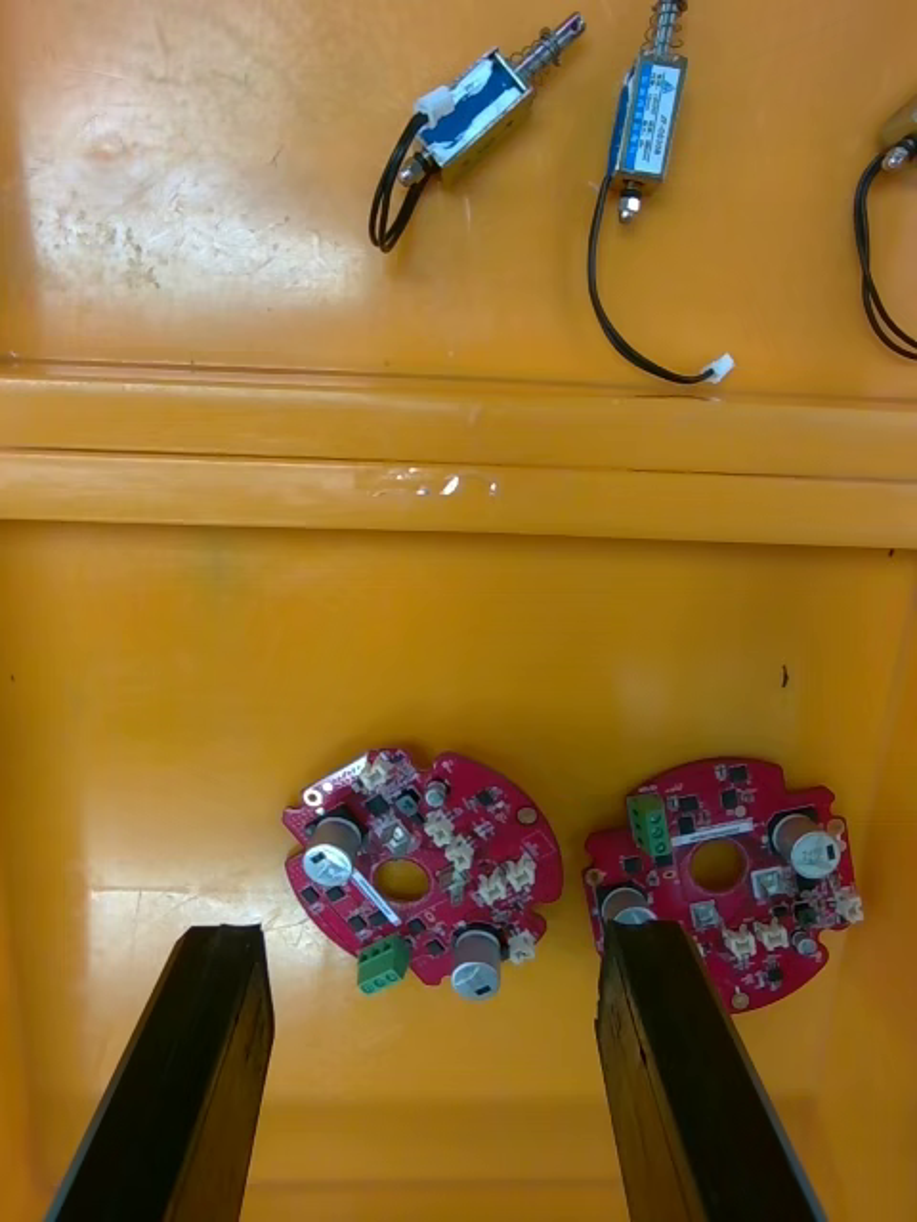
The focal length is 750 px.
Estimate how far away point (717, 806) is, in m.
0.253
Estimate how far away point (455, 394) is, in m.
0.170
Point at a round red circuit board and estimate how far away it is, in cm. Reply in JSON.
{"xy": [765, 930], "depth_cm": 25.5}
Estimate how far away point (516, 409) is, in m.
0.161
